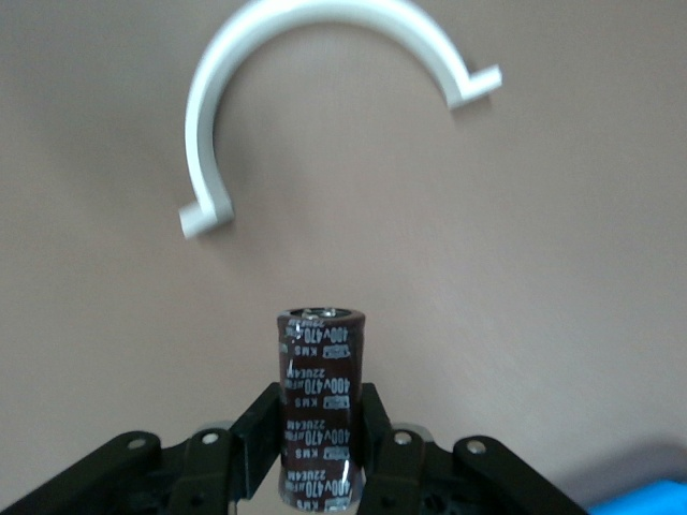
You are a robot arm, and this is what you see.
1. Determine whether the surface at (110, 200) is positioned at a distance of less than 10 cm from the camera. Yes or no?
no
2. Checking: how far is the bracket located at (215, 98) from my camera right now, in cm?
24.2 cm
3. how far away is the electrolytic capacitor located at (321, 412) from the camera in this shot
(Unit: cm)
12.7 cm
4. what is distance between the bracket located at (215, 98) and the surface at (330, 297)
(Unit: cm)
14.0 cm
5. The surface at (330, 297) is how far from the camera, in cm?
27.6 cm
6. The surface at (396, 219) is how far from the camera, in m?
0.266 m
